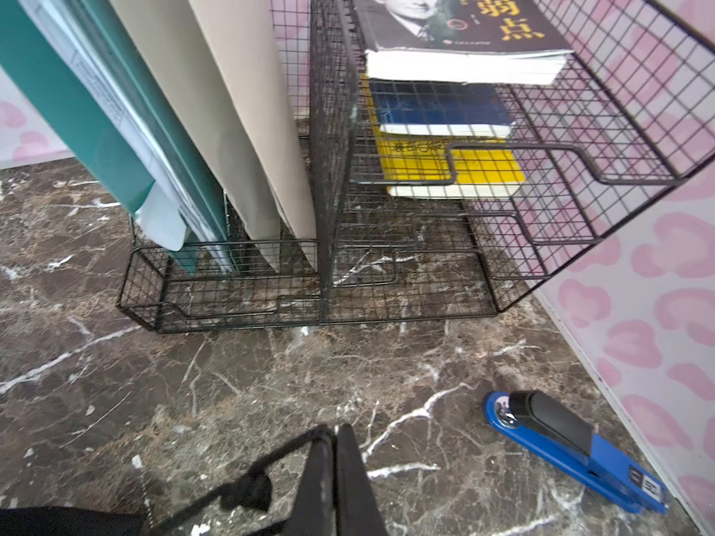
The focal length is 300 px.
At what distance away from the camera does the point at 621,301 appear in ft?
1.273

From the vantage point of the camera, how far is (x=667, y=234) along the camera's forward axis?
33.7 cm

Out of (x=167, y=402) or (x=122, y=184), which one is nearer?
(x=122, y=184)

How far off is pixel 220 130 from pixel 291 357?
218mm

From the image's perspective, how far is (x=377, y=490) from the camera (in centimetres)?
28.1

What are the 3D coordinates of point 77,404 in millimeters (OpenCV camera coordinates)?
(-272, 123, 267)

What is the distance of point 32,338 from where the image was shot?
0.285m

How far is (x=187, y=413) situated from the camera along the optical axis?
0.281 m

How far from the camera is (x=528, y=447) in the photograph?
31.7 centimetres

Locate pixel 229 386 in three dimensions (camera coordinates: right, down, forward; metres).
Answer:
(-0.133, 0.114, 0.299)

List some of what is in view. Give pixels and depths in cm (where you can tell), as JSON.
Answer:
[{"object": "blue stapler", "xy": [572, 449], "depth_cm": 28.0}, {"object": "wire rack", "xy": [369, 297]}]

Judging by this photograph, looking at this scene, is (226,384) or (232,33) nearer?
(232,33)

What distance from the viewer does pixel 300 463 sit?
27.9 cm

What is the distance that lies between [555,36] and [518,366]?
11.67 inches

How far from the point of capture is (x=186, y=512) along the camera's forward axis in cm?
24.3

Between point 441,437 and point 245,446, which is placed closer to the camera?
point 245,446

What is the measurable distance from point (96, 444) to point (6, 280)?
0.217 meters

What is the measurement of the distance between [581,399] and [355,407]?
0.834 ft
